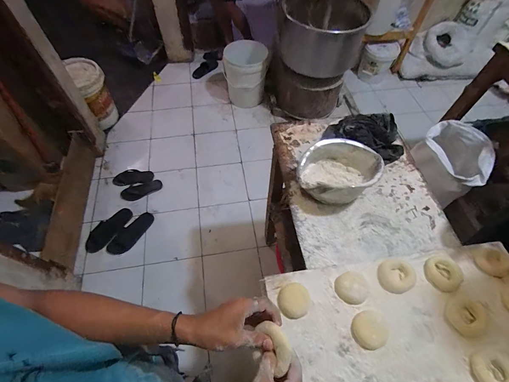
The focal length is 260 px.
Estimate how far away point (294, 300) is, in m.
0.51
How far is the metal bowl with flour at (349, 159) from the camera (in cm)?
68.2
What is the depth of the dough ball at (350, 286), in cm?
54.1
